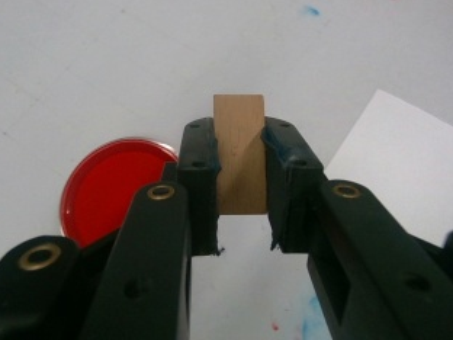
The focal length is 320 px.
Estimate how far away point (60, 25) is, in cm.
23.1
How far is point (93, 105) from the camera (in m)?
0.210
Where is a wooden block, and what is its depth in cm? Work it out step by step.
Position in the image: (238, 109)
Opposite edges: (238, 94), (241, 213)
Size in the image = sqrt((241 - 238)^2 + (213 - 94)^2) = 119 px
Physical size ≈ 3.9 cm
Depth = focal length * physical size / size in the image = 320 * 3.9 / 119 = 10.5 cm
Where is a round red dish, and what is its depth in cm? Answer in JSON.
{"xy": [121, 167], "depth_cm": 18.3}
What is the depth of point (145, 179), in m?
0.180
